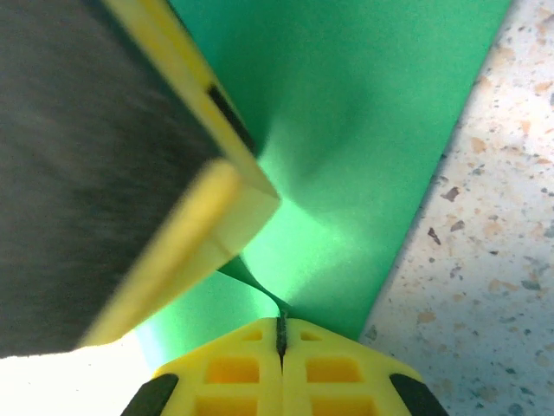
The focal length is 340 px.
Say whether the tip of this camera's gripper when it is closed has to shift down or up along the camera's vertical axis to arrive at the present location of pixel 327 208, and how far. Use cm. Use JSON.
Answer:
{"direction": "up", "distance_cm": 3.5}

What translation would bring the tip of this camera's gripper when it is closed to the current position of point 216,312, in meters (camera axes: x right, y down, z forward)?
(-0.020, -0.003, 0.011)

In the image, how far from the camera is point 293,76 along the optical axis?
89 millimetres

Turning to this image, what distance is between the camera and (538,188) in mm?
68

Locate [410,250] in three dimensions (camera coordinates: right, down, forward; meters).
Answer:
(0.031, 0.009, 0.080)

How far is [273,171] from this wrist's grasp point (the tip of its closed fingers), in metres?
0.046

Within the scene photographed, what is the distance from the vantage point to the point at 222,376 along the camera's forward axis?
0.072 m

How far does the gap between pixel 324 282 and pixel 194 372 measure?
0.040 metres

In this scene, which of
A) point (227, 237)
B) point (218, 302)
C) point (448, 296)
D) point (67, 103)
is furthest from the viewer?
point (218, 302)

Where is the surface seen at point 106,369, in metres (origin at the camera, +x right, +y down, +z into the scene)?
(-0.067, 0.062, 0.131)

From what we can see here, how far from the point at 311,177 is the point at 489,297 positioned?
1.94 inches

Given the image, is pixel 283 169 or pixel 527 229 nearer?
pixel 527 229

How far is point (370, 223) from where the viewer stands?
0.083 m

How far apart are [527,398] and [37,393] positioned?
0.616ft

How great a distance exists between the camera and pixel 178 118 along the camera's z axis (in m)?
0.033

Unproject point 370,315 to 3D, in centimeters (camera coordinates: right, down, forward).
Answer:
(2.3, 2.6, 8.5)

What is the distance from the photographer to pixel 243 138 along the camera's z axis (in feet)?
0.289

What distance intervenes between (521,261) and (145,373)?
12.2 cm

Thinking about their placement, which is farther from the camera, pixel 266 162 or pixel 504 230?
pixel 266 162

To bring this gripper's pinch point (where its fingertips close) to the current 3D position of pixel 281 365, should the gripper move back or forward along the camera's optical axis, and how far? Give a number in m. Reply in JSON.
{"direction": "back", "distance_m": 0.026}

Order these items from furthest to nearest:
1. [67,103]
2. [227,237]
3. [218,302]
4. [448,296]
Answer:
[218,302] > [448,296] > [227,237] > [67,103]

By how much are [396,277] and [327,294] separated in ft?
0.060

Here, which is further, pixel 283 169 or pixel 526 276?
pixel 283 169

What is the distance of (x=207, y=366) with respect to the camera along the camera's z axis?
0.067m

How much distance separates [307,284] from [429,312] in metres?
0.031

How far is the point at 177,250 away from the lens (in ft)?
0.141

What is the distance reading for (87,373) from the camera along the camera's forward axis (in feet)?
0.447
